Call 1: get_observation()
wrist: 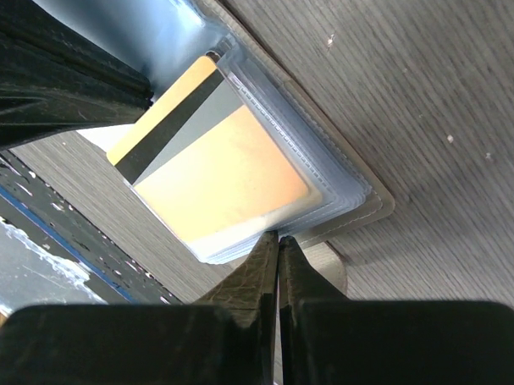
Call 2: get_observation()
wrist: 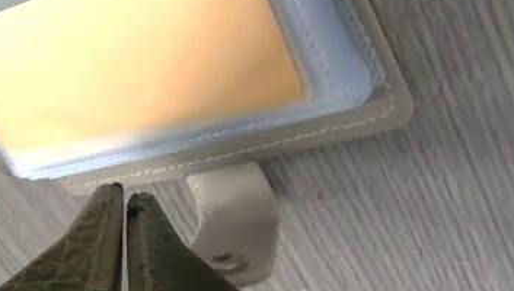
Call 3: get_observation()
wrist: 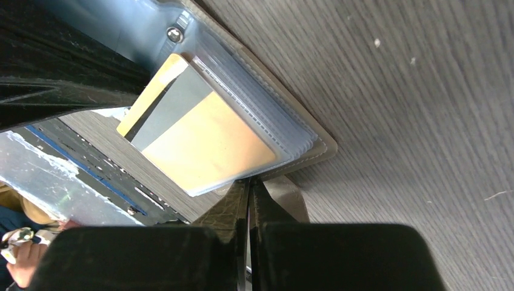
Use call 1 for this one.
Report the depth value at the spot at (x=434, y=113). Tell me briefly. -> Around 0.101 m.
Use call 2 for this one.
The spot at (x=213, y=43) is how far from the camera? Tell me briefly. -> Maybe 0.122 m.
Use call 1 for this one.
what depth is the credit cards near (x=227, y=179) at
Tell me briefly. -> It's roughly 0.138 m from the lens.
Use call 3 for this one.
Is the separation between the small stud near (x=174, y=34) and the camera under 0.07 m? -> No.
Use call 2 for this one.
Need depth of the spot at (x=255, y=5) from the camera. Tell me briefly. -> The spot at (x=255, y=5) sits about 0.115 m away.
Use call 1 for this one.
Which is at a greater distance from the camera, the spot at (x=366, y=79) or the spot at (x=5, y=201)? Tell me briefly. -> The spot at (x=5, y=201) is further.
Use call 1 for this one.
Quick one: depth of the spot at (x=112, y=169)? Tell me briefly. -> Maybe 0.200 m.
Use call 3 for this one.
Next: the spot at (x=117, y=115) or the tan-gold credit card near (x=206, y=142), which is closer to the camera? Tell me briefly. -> The tan-gold credit card near (x=206, y=142) is in front.
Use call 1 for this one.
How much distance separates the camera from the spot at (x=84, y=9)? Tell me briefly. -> Maybe 0.131 m.
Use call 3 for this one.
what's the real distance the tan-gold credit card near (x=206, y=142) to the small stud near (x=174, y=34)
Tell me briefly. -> Close to 0.046 m.
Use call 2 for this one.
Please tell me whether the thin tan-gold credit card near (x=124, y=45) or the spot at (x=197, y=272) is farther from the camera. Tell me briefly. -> The thin tan-gold credit card near (x=124, y=45) is more distant.
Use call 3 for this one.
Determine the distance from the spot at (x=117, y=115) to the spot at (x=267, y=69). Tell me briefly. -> Roughly 0.115 m.
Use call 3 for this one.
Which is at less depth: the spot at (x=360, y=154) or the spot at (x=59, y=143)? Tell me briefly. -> The spot at (x=360, y=154), I think.
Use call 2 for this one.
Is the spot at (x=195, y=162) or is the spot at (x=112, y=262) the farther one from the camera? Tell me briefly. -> The spot at (x=195, y=162) is deeper.
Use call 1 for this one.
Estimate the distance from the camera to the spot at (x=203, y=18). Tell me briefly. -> I'd estimate 0.115 m.
